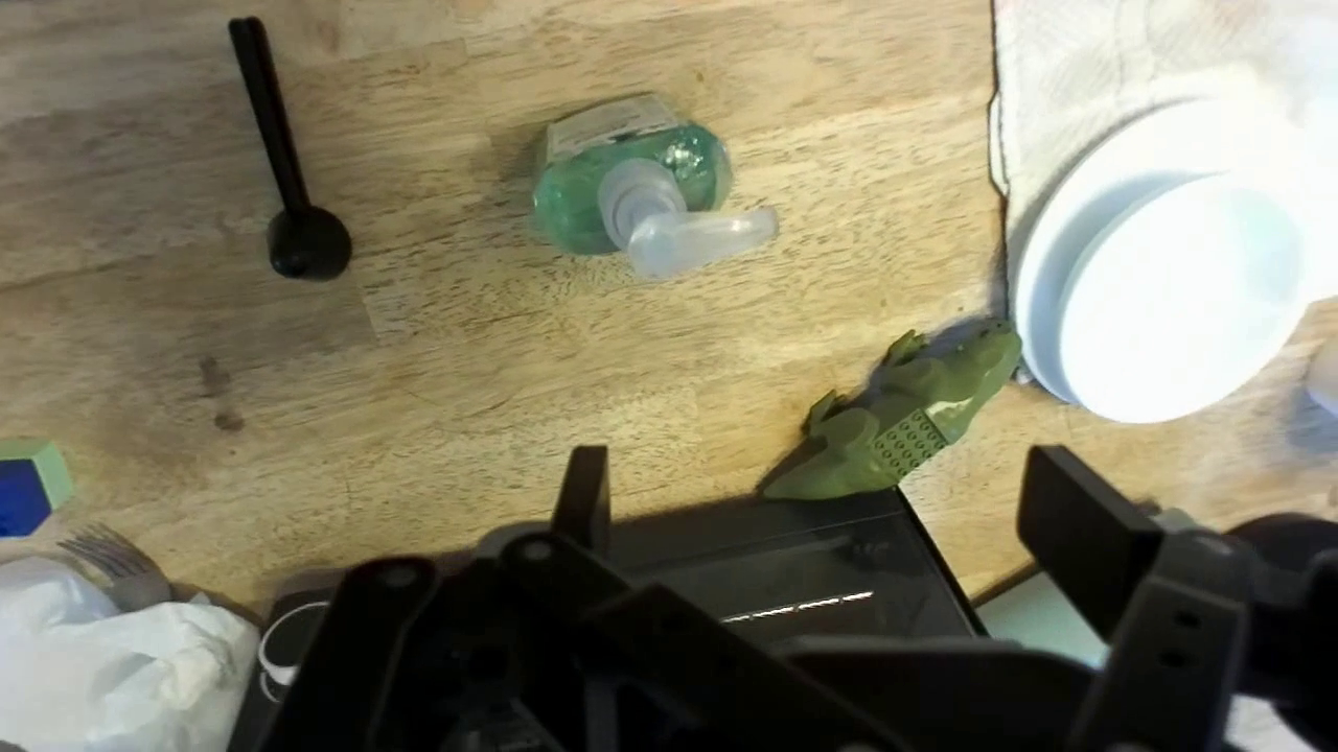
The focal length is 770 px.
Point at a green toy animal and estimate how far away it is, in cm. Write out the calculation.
Location: (884, 429)
Edge pixels: (785, 499), (1011, 326)
Apparent size = sqrt((1011 - 785)^2 + (499 - 326)^2) = 285 px
Actual size ≈ 15.2 cm
Distance from the camera = focal length * actual size / apparent size = 770 * 15.2 / 285 = 41.1 cm
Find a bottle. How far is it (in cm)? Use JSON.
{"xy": [633, 170], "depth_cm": 24.5}
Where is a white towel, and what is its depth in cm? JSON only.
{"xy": [1099, 59], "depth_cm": 37.4}
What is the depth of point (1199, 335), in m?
0.427
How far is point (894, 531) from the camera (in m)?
0.420
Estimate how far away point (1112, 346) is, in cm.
41.8
